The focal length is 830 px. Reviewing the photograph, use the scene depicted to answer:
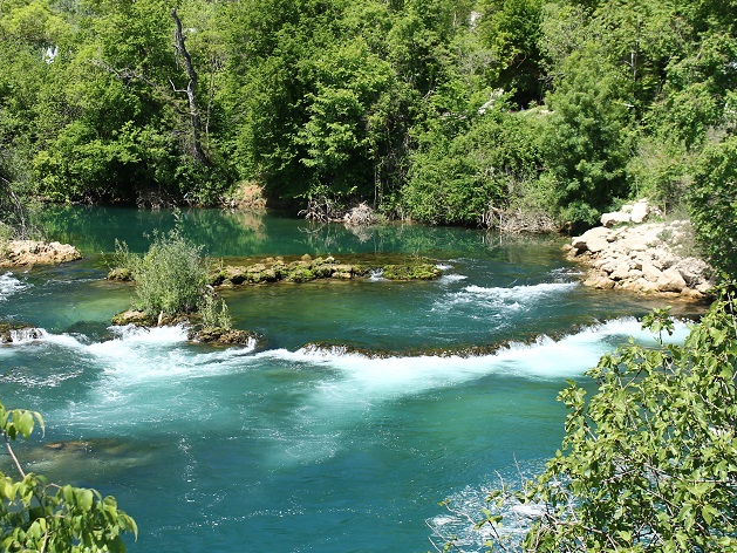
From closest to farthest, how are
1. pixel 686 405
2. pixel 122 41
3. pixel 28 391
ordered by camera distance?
1. pixel 686 405
2. pixel 28 391
3. pixel 122 41

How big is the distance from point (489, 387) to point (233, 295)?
10.0 m

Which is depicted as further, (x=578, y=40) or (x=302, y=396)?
(x=578, y=40)

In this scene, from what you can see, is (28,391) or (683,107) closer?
(28,391)

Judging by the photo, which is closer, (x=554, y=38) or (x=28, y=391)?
(x=28, y=391)

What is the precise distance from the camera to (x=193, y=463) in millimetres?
14135

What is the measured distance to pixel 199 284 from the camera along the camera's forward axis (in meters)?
22.8

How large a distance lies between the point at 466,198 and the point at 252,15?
15041mm

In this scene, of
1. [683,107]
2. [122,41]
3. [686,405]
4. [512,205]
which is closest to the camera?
[686,405]

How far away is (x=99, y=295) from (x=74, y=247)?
805 cm

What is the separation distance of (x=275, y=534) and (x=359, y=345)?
27.1 feet

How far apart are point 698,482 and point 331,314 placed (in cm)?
1727

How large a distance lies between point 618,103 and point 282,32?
1707cm

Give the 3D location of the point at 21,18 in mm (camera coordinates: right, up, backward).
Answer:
(-26575, 19801, -62658)

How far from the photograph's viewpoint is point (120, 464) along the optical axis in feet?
45.7

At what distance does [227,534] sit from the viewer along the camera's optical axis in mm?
11946

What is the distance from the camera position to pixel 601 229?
3178 cm

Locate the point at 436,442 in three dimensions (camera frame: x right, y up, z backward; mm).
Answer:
(1225, -3000, -15207)

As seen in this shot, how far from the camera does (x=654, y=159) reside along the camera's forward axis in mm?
32411

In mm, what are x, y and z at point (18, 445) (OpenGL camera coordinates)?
(-6238, -3016, -14654)

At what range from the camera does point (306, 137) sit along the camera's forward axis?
41536mm

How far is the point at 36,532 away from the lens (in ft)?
14.4

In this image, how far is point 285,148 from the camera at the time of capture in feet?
140
